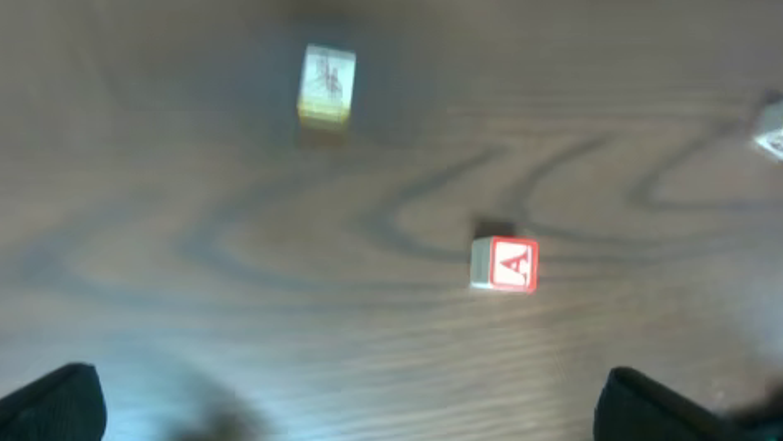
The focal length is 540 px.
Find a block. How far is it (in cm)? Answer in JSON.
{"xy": [504, 259], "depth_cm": 31.8}
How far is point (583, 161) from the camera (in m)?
0.37
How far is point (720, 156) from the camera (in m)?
0.39
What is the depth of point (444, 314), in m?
0.34
